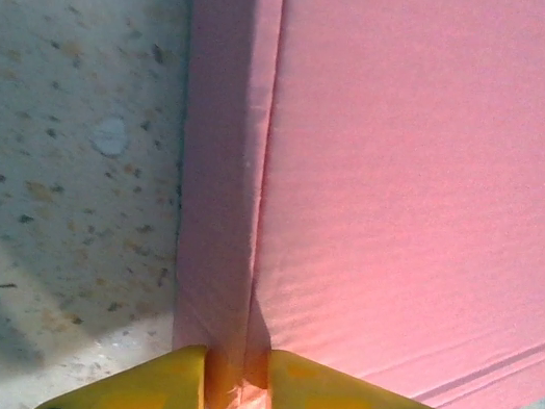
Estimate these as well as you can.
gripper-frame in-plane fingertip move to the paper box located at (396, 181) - 41mm to the right, 35mm up.
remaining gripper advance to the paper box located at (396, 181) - 31mm.
